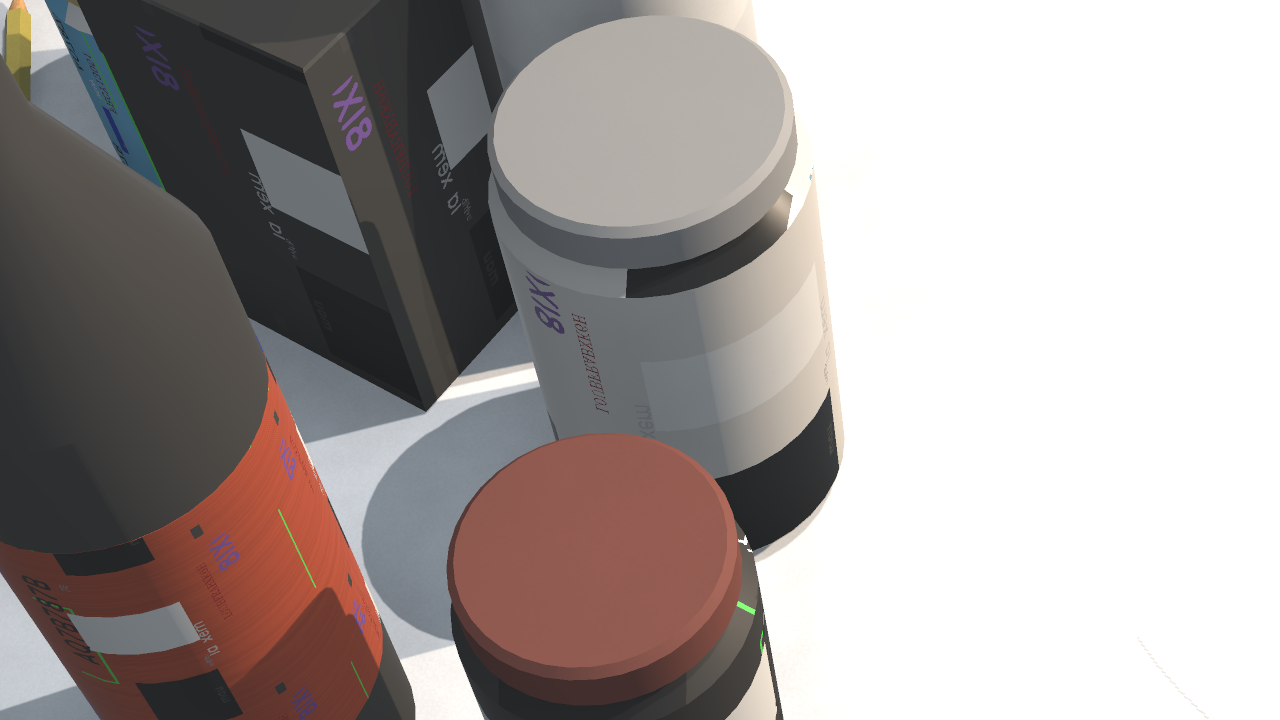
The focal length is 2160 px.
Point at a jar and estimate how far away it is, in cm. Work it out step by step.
Position in the image: (608, 590)
Edge pixels: (447, 576), (757, 576)
Span in the image = 757 − 447 = 310 px
Physical span ≈ 7.1 cm
Distance from the camera = focal length × physical span ÷ span in the image = 2160 × 7.1 ÷ 310 = 49.5 cm
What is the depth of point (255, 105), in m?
0.585
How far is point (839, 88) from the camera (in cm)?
73.0
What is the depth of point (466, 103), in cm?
61.9
